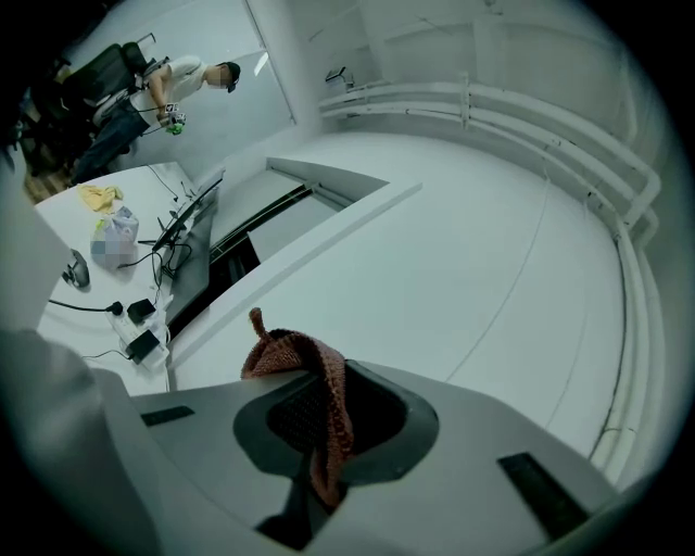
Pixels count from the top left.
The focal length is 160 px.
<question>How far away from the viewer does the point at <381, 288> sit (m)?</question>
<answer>0.402</answer>
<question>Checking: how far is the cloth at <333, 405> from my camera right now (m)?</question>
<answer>0.088</answer>
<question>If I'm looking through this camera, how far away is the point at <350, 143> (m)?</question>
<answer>1.280</answer>
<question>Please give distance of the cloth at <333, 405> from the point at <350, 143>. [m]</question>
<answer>1.792</answer>
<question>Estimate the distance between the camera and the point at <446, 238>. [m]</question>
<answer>0.444</answer>
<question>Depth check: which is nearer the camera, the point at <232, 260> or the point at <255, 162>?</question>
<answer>point at <232, 260></answer>
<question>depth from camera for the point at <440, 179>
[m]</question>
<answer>0.640</answer>
